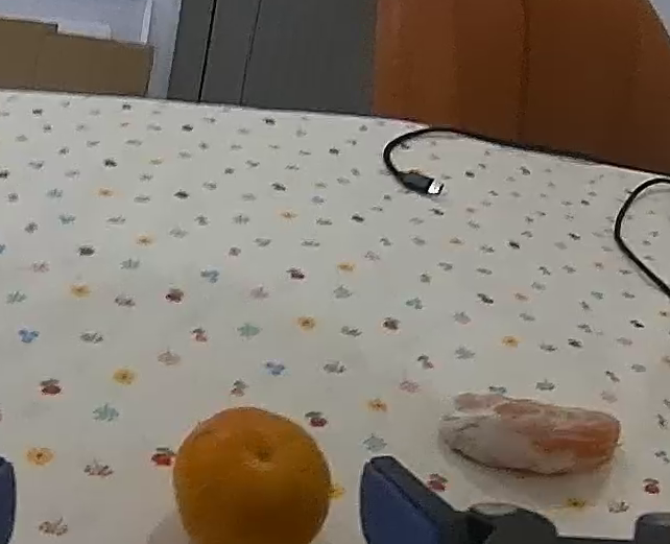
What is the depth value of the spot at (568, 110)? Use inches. 30.2
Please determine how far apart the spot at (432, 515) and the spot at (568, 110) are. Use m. 0.719
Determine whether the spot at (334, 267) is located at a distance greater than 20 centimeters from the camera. yes
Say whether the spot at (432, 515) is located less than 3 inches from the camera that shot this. no
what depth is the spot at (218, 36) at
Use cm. 162.9
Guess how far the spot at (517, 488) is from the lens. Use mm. 255
